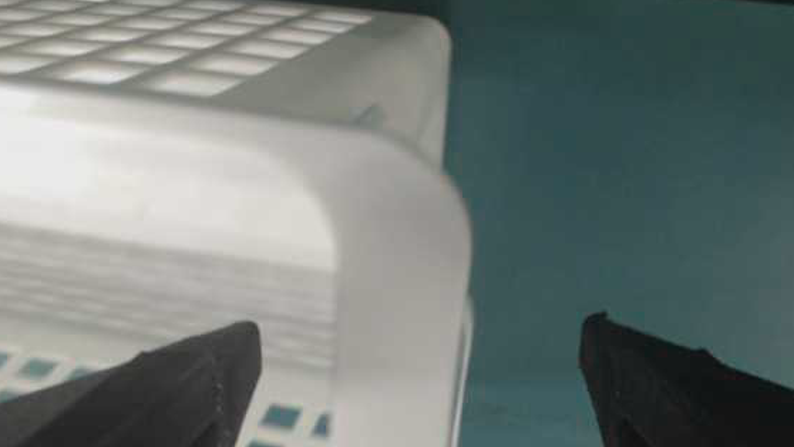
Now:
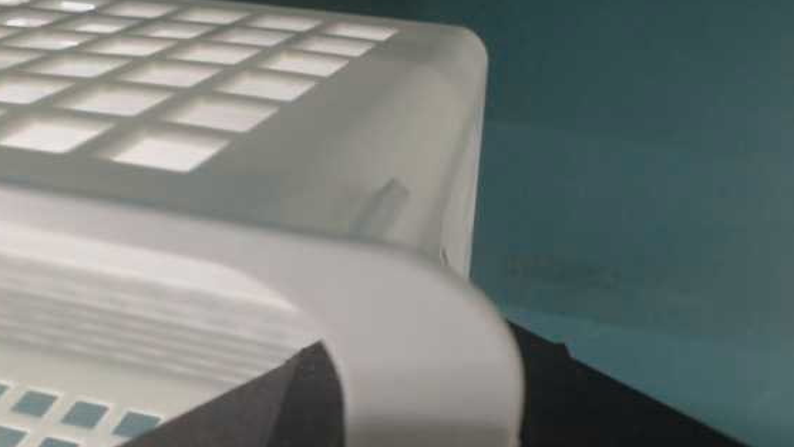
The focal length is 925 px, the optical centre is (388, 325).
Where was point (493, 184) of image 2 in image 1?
hidden
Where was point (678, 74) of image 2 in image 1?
[578, 252]
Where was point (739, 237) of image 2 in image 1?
hidden
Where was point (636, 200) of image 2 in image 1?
[552, 362]
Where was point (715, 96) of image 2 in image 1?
[615, 270]
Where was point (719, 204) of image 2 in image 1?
hidden
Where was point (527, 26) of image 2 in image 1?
hidden
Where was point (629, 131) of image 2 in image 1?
[538, 302]
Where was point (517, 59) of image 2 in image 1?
hidden
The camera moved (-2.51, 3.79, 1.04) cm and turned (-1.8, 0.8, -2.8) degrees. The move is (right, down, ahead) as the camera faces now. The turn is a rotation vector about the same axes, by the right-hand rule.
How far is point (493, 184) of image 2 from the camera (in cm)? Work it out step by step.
Same point in image 1: hidden, so can't triangulate
Estimated depth ≈ 25.6 cm
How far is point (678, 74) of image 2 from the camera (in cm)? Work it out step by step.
Same point in image 1: (578, 252)
Lens distortion: small
With the camera's turn undone = (578, 252) rotated by (1.8, -0.8, 2.8) degrees = (569, 232)
Disparity in y = 232 - 74 = 158 px
Pixels from centre = 232 - 325 = -93 px
Depth = (focal length * move down - pixels from centre * move ahead) / disparity = (925 * 3.79 - (-93) * 1.04) / 158 = (3505.75 - (-96.72)) / 158 = 3602.47 / 158 = 22.8 cm
